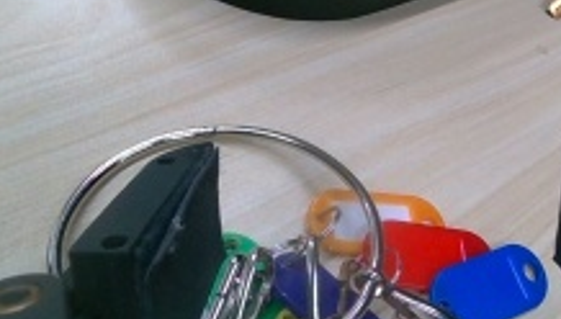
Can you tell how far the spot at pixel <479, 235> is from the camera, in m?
0.191 m
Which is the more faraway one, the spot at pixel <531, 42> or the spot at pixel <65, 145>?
the spot at pixel <531, 42>
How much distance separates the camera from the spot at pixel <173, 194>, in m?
0.084 m
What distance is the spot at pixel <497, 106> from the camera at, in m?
0.229 m
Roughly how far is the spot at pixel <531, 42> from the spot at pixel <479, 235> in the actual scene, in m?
0.122 m
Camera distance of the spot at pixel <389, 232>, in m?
0.175 m
